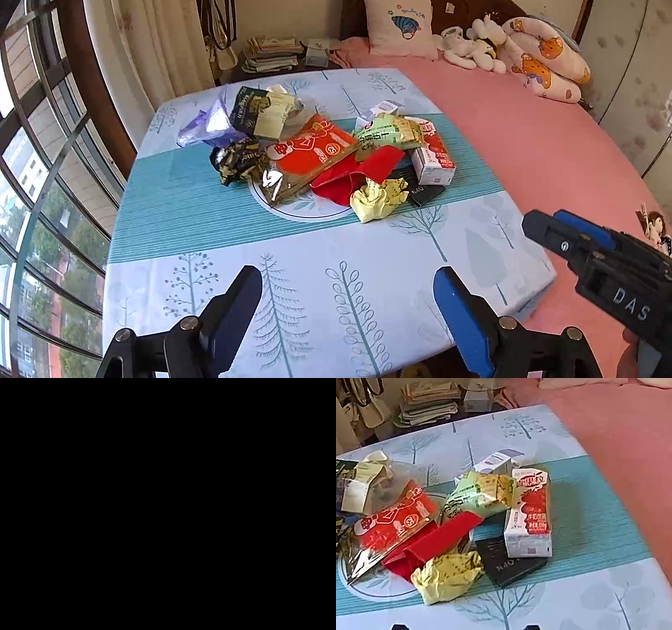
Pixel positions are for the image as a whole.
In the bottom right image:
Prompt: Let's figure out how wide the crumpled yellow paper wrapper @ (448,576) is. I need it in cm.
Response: 5.3 cm.

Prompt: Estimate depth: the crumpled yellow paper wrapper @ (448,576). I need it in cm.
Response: 35.3 cm.

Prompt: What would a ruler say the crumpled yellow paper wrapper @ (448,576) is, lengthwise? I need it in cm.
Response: 8.4 cm.

